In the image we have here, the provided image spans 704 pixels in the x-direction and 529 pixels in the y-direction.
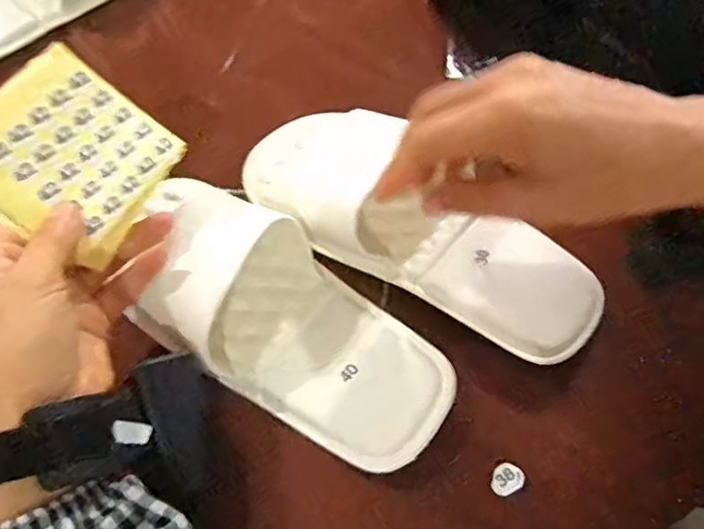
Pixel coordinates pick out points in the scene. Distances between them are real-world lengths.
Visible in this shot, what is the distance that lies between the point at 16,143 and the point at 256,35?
21.4cm

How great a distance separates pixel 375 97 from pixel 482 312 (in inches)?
7.64

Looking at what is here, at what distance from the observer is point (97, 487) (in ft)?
0.863

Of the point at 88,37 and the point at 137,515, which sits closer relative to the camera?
the point at 137,515

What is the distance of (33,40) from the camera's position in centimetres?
47.5

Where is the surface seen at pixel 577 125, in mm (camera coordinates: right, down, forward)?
(89, -54, 225)

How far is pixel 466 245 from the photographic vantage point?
0.342 m

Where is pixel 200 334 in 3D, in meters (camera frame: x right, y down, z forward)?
(-0.079, 0.037, 0.310)

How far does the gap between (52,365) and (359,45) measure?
1.040 ft

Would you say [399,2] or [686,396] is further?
[399,2]

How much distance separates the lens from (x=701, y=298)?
40.0 cm

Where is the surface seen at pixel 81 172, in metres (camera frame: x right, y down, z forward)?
(-0.143, -0.048, 0.325)

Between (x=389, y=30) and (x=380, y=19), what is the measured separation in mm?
13

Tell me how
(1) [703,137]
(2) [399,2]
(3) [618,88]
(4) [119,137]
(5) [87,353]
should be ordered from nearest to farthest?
(1) [703,137] → (3) [618,88] → (5) [87,353] → (4) [119,137] → (2) [399,2]

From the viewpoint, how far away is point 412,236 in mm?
347

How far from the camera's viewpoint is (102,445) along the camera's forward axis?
0.274 metres

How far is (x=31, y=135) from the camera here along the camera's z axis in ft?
1.050

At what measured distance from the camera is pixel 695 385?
0.406 m

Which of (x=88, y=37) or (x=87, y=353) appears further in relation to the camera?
(x=88, y=37)

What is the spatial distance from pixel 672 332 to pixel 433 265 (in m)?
0.213

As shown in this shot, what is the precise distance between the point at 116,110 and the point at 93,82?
1.9 centimetres

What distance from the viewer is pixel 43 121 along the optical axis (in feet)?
1.062

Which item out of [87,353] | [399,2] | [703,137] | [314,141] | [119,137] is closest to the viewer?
[703,137]
